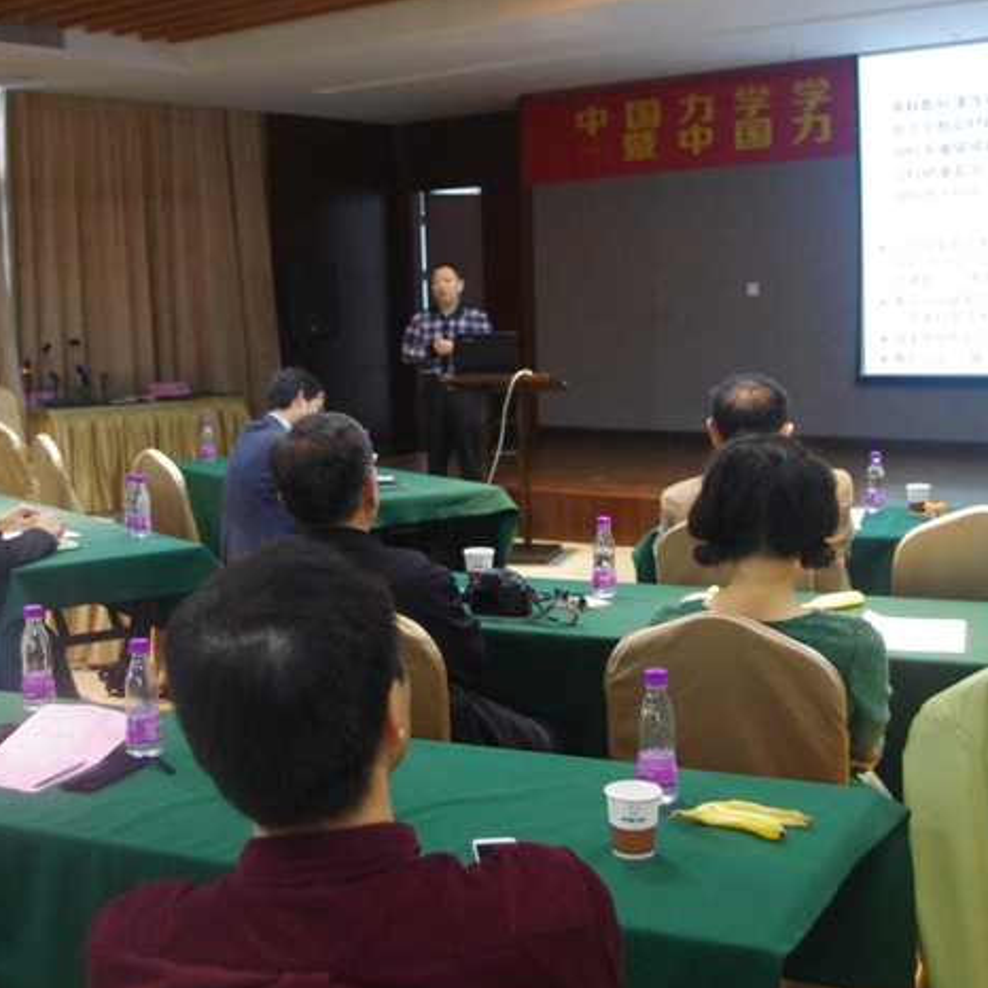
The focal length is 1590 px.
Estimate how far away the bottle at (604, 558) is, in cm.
387.7
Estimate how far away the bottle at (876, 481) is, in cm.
523.4
